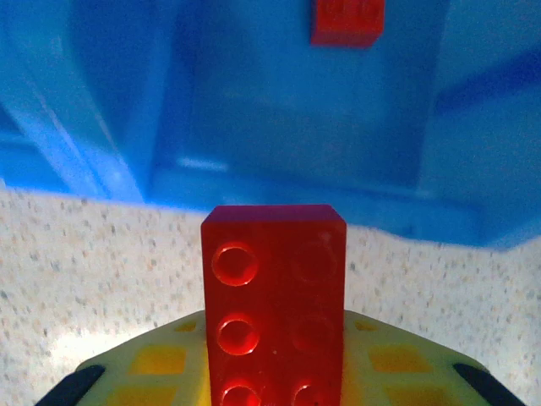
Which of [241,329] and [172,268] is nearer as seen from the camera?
[241,329]

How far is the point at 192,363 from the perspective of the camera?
0.065 m

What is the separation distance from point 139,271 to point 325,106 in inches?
5.24

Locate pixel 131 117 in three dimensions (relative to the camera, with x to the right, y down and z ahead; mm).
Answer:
(-41, -26, 97)

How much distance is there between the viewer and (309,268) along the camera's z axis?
7.0 cm

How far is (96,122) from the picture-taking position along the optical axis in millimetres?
82

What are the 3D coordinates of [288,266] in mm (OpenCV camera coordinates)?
(4, 13, 70)

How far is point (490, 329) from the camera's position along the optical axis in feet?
0.630

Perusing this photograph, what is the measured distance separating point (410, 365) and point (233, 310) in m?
0.038

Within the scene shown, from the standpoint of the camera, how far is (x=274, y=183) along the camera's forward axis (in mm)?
124

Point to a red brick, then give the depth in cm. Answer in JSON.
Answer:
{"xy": [273, 296], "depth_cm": 7.0}

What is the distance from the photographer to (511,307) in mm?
192

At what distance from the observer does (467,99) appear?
14.6 centimetres

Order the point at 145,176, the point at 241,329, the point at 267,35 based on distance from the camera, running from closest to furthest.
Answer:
the point at 241,329, the point at 145,176, the point at 267,35

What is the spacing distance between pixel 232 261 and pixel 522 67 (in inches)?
4.97

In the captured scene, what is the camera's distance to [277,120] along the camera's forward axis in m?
0.172

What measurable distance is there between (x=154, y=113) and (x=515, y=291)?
0.214 meters

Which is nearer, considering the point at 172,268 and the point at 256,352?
the point at 256,352
